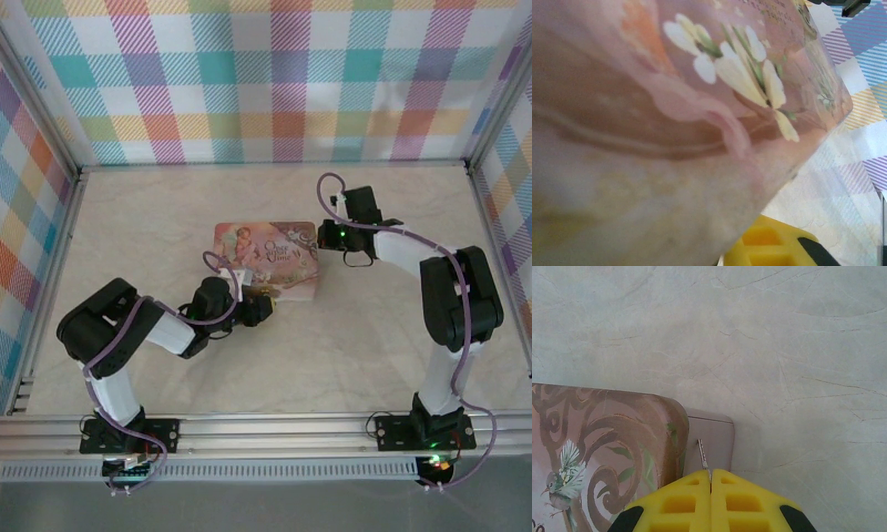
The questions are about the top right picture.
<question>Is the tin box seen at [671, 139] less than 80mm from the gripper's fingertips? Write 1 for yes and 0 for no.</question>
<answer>1</answer>
